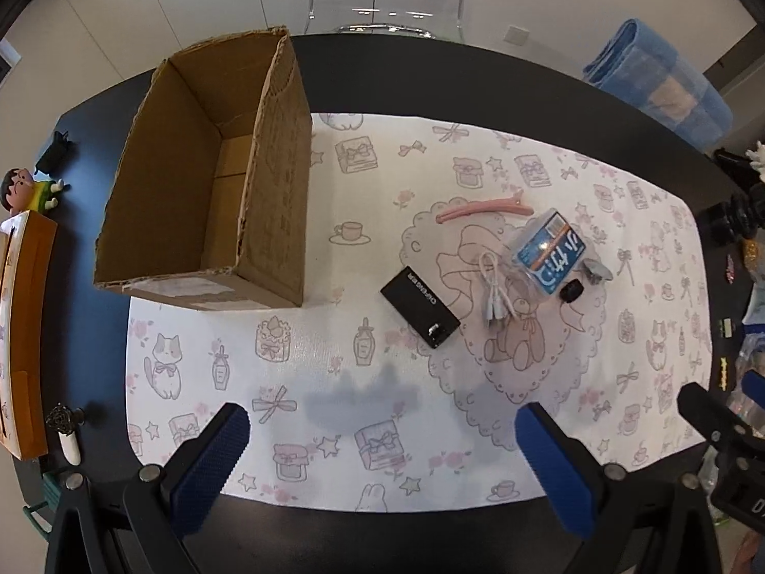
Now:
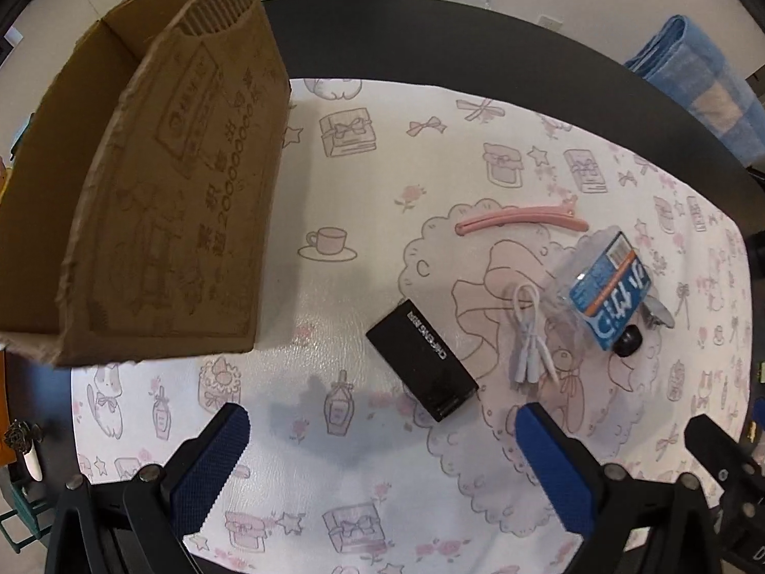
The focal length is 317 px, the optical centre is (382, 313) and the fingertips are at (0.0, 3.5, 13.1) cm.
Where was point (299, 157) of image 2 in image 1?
[324, 173]
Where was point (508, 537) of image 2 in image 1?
[500, 450]
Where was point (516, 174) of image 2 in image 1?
[478, 178]
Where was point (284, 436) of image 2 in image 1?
[324, 370]
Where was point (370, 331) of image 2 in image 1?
[383, 289]
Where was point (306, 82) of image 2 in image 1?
[321, 116]
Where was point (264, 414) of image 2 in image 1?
[309, 354]
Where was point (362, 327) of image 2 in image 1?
[377, 286]
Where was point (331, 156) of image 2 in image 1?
[347, 172]
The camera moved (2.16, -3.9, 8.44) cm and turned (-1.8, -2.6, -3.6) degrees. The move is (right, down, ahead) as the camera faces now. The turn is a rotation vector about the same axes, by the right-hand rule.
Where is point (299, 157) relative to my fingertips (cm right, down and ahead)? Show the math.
Match in image 1: (324, 173)
Lens distortion: too large to triangulate
Estimated depth: about 19.4 cm
Right of the camera: about -5.7 cm
Down from the camera: about -10.7 cm
Offset = (right, down, depth) - fingertips = (-5.7, -10.7, 19.4) - (0.0, 3.5, 13.1) = (-5.7, -14.2, 6.3) cm
Between the fingers? no
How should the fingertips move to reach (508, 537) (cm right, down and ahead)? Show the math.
Match in image 1: (500, 450)
Lens distortion: too large to triangulate
Estimated depth: about 18.5 cm
Right of the camera: about 9.7 cm
Down from the camera: about 17.4 cm
Offset = (right, down, depth) - fingertips = (9.7, 17.4, 18.5) - (0.0, 3.5, 13.1) = (9.7, 13.9, 5.4) cm
Between the fingers? no
